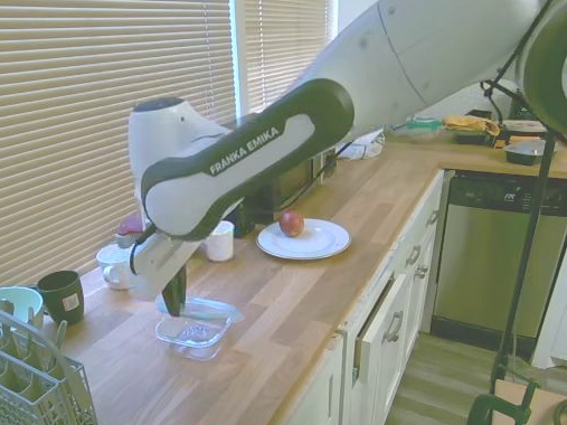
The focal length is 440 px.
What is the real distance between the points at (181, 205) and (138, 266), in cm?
16.2
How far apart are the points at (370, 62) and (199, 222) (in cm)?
22.9
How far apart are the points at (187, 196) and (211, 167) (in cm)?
4.3
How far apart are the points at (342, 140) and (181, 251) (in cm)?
34.1
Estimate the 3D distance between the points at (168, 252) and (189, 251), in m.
0.069
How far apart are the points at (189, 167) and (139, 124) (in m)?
0.139
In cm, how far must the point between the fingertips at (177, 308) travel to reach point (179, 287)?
5.3
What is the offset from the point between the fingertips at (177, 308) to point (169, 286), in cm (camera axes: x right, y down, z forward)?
-0.5, -4.0, -4.7
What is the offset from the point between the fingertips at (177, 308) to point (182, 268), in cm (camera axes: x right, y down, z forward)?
1.5, -6.9, -3.9
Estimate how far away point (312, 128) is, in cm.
40.4
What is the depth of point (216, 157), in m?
0.442
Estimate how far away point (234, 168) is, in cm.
44.2
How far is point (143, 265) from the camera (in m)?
0.595
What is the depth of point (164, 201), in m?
0.475
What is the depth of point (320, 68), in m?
0.404
